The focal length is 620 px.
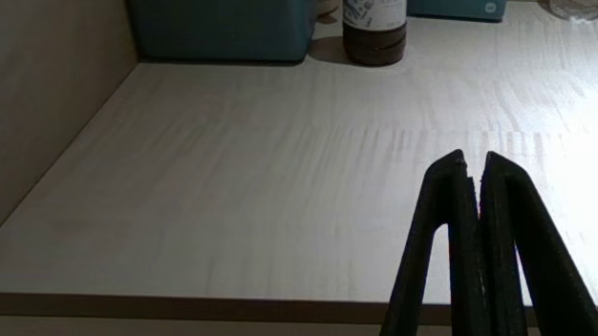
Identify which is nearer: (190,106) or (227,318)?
(227,318)

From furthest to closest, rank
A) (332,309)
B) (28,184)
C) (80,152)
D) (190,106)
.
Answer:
(190,106)
(80,152)
(28,184)
(332,309)

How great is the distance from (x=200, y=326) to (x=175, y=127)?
0.695 ft

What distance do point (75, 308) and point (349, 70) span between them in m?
0.344

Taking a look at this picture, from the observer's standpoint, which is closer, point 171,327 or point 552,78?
point 171,327

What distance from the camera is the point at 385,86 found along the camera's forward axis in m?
0.601

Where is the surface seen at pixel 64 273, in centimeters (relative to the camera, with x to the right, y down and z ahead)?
(-14.5, 6.8, 42.3)

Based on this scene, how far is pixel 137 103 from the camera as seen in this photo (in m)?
0.601

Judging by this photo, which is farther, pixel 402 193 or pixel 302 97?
pixel 302 97

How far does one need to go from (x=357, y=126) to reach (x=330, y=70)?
0.113 meters

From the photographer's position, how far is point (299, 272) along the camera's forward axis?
15.81 inches

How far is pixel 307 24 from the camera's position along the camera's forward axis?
0.651 meters

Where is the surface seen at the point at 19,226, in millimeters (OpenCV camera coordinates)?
(-188, 41, 468)

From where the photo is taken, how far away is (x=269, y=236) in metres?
0.433

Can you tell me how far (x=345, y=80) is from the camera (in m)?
0.613

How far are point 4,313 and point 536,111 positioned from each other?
440mm

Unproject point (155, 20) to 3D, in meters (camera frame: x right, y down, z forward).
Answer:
(-0.134, -0.142, 0.643)

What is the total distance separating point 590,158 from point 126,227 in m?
0.357

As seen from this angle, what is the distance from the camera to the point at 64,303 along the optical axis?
0.411 meters

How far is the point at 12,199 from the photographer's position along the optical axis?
1.587ft

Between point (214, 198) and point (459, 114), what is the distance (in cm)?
22.8

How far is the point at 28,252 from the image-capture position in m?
0.444

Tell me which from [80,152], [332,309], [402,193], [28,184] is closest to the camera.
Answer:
[332,309]
